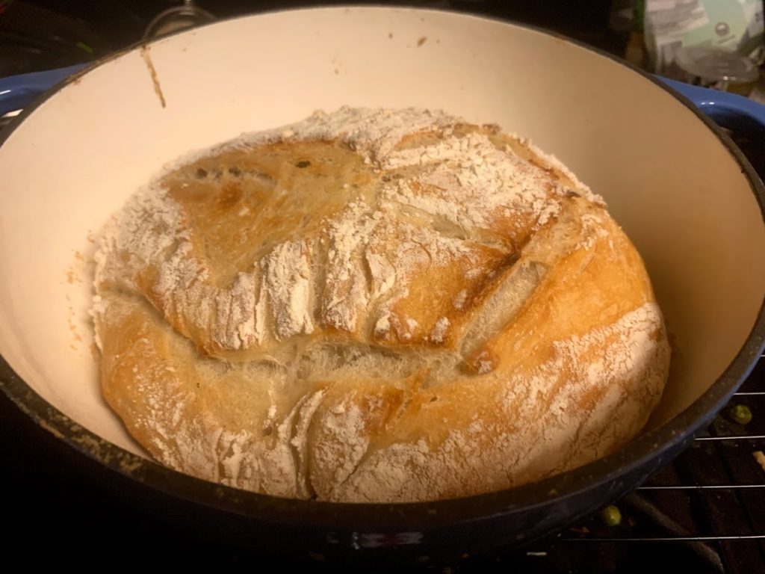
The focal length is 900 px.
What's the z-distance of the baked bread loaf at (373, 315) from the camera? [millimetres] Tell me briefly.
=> Measured from the camera, the baked bread loaf at (373, 315) is 319 mm away.
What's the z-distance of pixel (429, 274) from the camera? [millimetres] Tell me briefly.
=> Measured from the camera, pixel (429, 274) is 323 mm away.
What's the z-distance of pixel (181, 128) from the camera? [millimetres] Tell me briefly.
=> Measured from the camera, pixel (181, 128) is 416 mm away.
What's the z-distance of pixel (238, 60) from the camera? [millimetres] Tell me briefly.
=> Measured from the camera, pixel (238, 60) is 417 mm away.
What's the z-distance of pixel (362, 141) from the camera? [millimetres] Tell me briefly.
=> Measured from the camera, pixel (362, 141) is 369 mm away.
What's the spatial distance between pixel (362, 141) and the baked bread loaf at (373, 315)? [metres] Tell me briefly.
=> Taking depth into account, pixel (362, 141) and the baked bread loaf at (373, 315) are 0.085 m apart.
